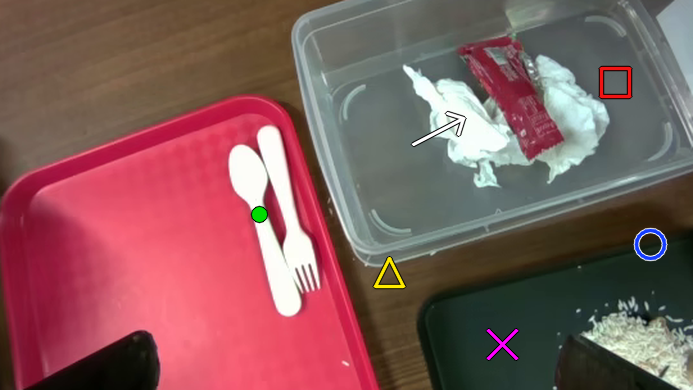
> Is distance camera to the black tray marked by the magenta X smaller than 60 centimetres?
Yep.
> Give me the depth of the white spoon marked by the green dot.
About 37.1 centimetres.
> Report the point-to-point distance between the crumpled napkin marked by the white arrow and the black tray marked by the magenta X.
About 18.9 centimetres.
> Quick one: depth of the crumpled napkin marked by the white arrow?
About 34.2 centimetres.
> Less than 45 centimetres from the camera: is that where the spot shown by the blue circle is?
Yep.
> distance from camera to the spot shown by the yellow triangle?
About 36.1 centimetres.
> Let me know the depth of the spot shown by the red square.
About 37.1 centimetres.
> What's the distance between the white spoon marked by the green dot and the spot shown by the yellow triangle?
About 12.5 centimetres.
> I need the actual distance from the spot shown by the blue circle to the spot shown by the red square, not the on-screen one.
About 14.8 centimetres.
